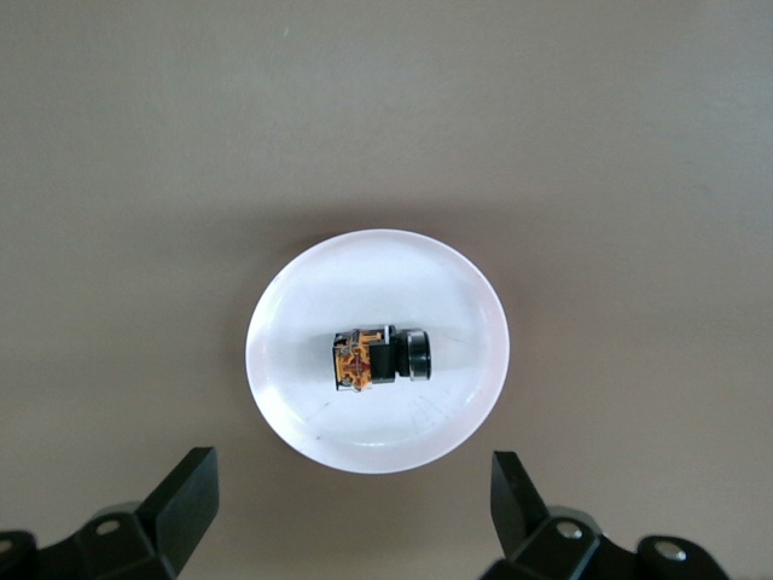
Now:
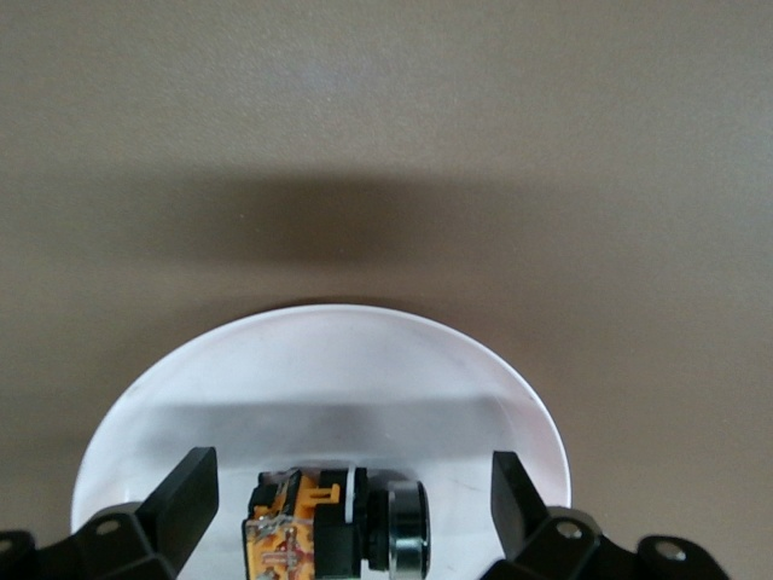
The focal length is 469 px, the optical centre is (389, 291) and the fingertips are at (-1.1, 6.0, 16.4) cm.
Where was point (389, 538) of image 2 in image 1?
[409, 358]
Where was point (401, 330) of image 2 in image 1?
[409, 246]
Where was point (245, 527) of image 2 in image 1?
[334, 349]
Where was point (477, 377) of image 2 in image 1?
[453, 272]
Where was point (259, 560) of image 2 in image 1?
[341, 369]
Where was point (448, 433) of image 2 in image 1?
[439, 306]
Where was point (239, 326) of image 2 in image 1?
[326, 244]
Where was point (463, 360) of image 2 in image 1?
[443, 262]
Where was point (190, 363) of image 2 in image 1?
[299, 268]
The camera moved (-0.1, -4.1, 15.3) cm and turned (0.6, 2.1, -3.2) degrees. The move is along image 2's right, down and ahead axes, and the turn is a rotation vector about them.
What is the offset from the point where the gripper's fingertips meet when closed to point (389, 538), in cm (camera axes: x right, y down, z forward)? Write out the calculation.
Same point in image 1: (409, 358)
Lens distortion: small
With the camera's turn undone = (409, 358) rotated by (-0.6, -2.1, 3.2) degrees = (388, 363)
Disparity in y = 363 - 538 = -175 px
Pixels from centre = 363 - 291 = 72 px
Depth = (focal length * move down - pixels from centre * move ahead) / disparity = (469 * (-4.1) - 72 * 15.3) / (-175) = (-1922.9 - 1101.6) / (-175) = -3024.5 / (-175) = 17.3 cm
Right of the camera = (x - centre x) * depth / focal length = (389 - 389) * 17.3 / 469 = 0.0 cm
Down from the camera = (y - centre y) * depth / focal length = (538 - 291) * 17.3 / 469 = 9.1 cm
Offset = (right, down, depth) - fingertips = (0.0, 9.1, 17.3) - (-1.1, 6.0, 16.4) = (1.1, 3.1, 0.9) cm
Between the fingers? no
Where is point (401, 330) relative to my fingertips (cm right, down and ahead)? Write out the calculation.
Same point in image 1: (409, 246)
Lens distortion: small
With the camera's turn undone = (409, 246) rotated by (-0.6, -2.1, 3.2) degrees = (394, 252)
Disparity in y = 252 - 330 = -78 px
Pixels from centre = 252 - 291 = -39 px
Depth = (focal length * move down - pixels from centre * move ahead) / disparity = (469 * (-4.1) - (-39) * 15.3) / (-78) = (-1922.9 - (-596.7)) / (-78) = -1326.2 / (-78) = 17.0 cm
Right of the camera = (x - centre x) * depth / focal length = (401 - 389) * 17.0 / 469 = 0.4 cm
Down from the camera = (y - centre y) * depth / focal length = (330 - 291) * 17.0 / 469 = 1.4 cm
Offset = (right, down, depth) - fingertips = (0.4, 1.4, 17.0) - (-1.1, 6.0, 16.4) = (1.5, -4.6, 0.6) cm
Between the fingers? no
